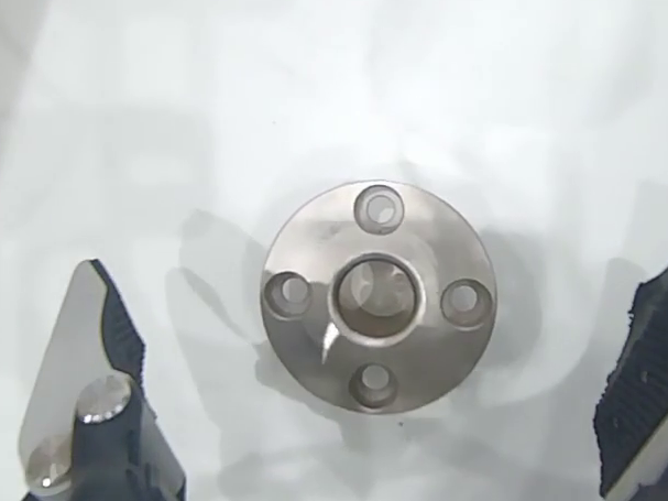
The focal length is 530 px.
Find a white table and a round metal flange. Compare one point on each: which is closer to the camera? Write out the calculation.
White table: pixel (31, 62), depth ~ 15.3 cm
Round metal flange: pixel (375, 297), depth ~ 12.5 cm
Depths: 12.5 < 15.3
Closer: round metal flange
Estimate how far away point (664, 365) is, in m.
0.084
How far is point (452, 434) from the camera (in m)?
0.149
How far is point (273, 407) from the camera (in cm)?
15.4
